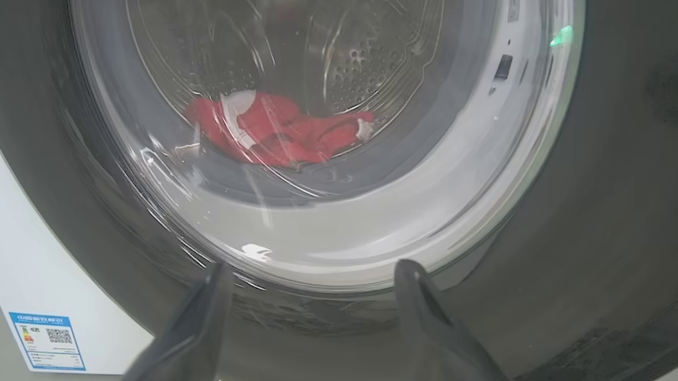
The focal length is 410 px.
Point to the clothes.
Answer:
(278, 136)

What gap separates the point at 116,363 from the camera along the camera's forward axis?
511 mm

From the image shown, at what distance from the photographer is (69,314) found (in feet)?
1.477

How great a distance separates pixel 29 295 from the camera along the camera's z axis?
1.401 ft

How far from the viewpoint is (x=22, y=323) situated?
17.81 inches

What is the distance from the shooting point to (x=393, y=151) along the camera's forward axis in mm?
406

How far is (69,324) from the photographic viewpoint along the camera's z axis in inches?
18.12
